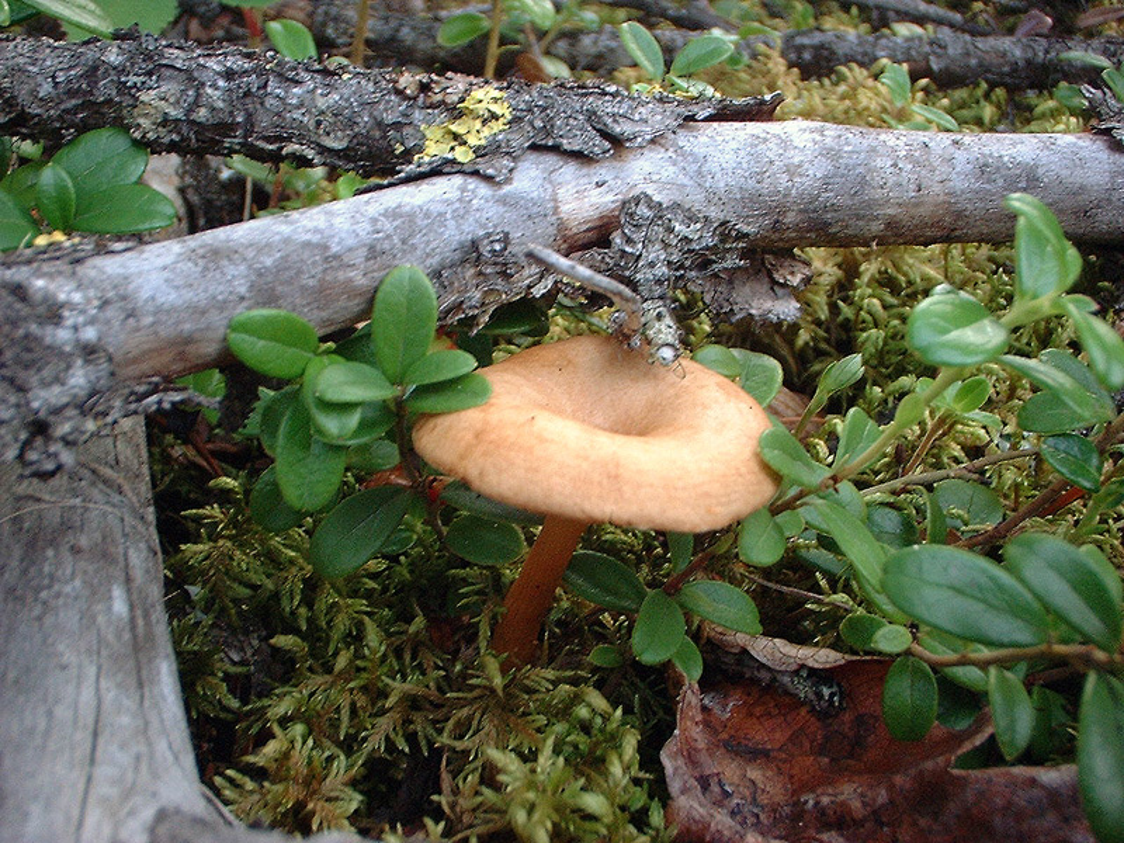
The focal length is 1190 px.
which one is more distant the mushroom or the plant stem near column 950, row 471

The plant stem.

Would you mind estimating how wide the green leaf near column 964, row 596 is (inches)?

0.4in.

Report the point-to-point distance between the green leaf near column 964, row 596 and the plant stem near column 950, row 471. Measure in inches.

1.9in.

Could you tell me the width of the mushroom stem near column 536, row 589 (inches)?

0.2in.

